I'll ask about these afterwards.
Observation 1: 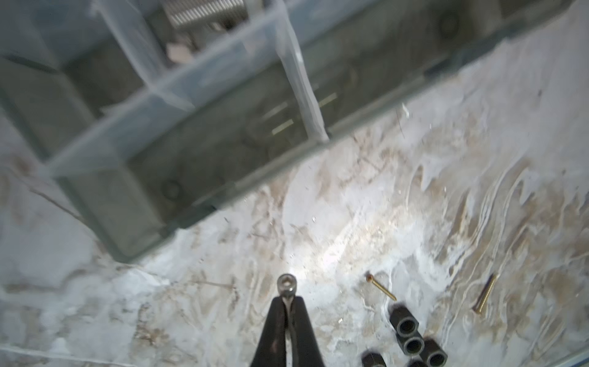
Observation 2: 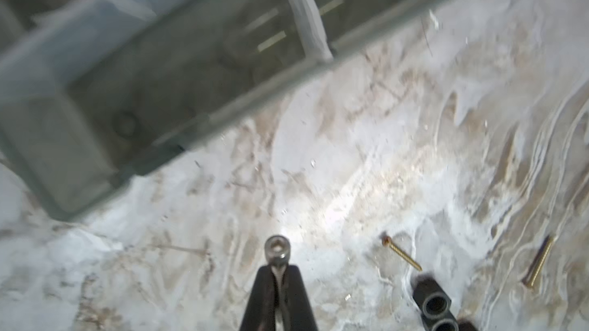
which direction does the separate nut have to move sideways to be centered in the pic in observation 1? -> Left
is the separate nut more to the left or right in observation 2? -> Right
